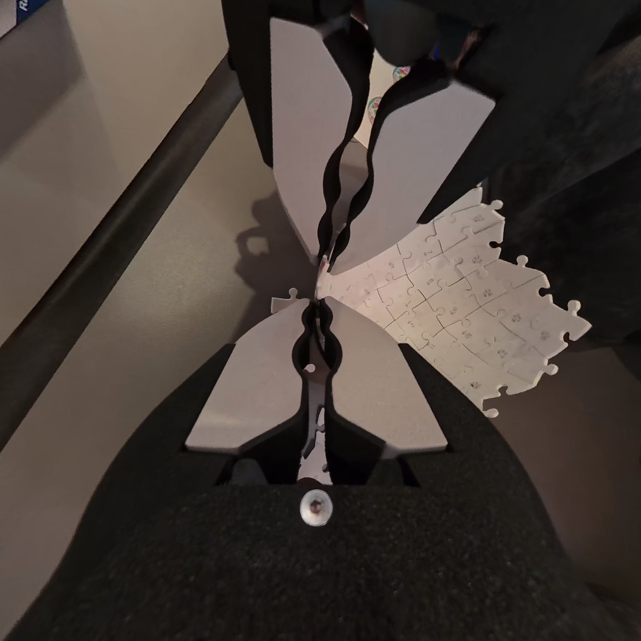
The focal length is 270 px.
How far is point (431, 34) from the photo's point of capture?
2.90 inches

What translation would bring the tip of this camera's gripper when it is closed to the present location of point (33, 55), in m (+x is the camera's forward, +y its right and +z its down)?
(0.008, -0.160, -0.139)

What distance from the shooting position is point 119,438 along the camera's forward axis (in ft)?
0.451

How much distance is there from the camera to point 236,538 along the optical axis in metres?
0.045

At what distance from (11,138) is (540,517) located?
260 millimetres

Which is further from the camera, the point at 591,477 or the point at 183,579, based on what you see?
the point at 591,477

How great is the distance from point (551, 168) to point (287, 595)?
294 millimetres

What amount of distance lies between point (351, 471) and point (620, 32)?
0.291 m

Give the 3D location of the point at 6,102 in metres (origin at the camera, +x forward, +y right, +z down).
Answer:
(0.143, -0.167, -0.116)

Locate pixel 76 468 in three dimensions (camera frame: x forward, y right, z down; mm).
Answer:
(130, -118, 71)

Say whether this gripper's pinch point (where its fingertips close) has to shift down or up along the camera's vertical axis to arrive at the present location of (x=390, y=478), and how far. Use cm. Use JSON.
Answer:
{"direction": "down", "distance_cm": 4.3}

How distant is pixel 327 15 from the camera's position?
0.220 ft

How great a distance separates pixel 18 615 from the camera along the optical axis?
0.115 m

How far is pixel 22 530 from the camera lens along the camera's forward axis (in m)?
0.119

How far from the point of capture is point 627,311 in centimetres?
23.8

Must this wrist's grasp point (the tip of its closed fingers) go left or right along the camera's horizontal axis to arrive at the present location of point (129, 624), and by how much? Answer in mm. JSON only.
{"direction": "left", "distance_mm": 25}

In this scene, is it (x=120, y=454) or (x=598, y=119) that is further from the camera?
(x=598, y=119)

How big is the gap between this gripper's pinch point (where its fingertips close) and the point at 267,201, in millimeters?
94

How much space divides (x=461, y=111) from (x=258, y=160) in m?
0.157

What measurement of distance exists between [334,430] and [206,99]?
229 millimetres

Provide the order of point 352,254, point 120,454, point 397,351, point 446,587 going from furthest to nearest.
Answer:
point 352,254 → point 397,351 → point 120,454 → point 446,587

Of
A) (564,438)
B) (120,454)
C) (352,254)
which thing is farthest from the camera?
(564,438)

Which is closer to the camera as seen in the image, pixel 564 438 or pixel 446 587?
pixel 446 587

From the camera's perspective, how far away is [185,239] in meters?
0.165

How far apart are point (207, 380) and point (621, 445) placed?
440 millimetres

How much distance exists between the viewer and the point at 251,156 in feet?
0.626

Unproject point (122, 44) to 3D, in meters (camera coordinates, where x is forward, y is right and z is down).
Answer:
(0.170, -0.126, -0.175)
